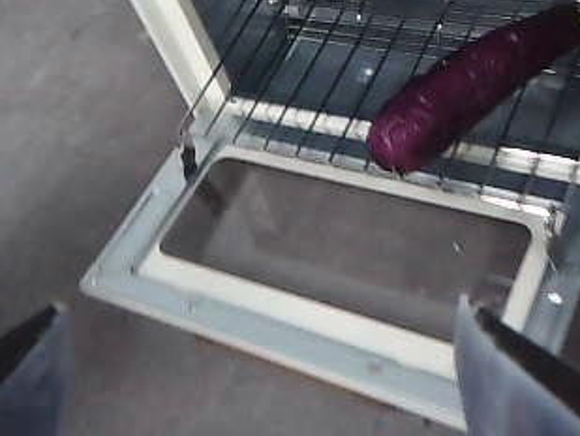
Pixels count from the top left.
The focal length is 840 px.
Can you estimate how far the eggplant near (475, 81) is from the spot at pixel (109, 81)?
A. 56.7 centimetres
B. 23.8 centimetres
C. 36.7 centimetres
C
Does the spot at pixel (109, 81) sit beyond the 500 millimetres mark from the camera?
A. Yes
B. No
A
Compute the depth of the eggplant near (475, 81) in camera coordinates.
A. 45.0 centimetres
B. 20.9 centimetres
A
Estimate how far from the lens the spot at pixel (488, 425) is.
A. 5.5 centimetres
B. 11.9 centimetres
B
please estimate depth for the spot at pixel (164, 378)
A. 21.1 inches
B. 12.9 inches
A
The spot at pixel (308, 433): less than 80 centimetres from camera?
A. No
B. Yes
B
